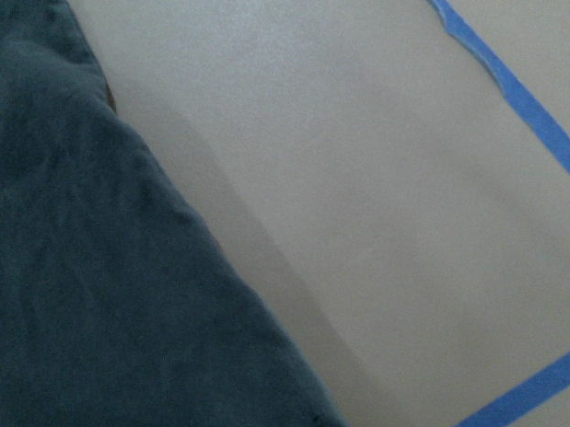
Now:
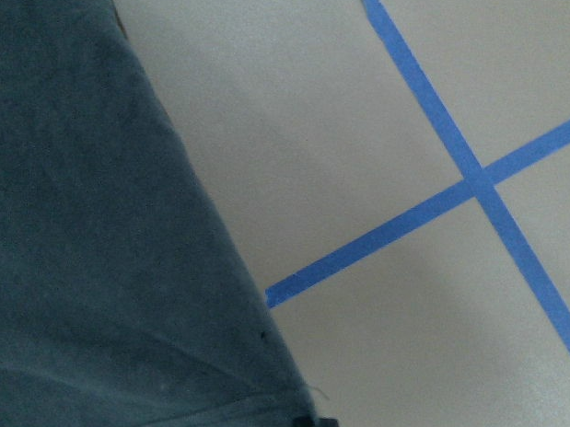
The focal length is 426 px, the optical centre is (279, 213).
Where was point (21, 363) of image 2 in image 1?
out of view
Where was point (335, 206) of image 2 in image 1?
[498, 333]
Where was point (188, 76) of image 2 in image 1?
[292, 185]
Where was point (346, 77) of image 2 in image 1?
[488, 171]
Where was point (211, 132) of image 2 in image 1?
[327, 248]
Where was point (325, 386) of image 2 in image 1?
out of view
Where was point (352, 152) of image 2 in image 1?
[509, 262]
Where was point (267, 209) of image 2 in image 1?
[409, 341]
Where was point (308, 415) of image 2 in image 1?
out of view
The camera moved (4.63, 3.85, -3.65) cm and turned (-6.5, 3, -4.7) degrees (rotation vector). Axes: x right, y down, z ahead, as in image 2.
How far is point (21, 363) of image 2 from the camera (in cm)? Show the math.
Match in image 1: out of view, so can't triangulate
Depth ≈ 20.6 cm
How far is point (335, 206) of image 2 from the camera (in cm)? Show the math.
Match in image 1: (498, 333)
Lens distortion: small
With the camera's turn undone = (498, 333) rotated by (6.5, -3, 4.7) degrees = (457, 296)
Shift in x = 457 - 335 = 122 px
Pixels from centre = 457 - 279 = 178 px
Depth = (focal length * move right - pixels from centre * move ahead) / shift = (426 * 4.63 - 178 * (-3.65)) / 122 = (1972.38 - (-649.7)) / 122 = 2622.08 / 122 = 21.5 cm
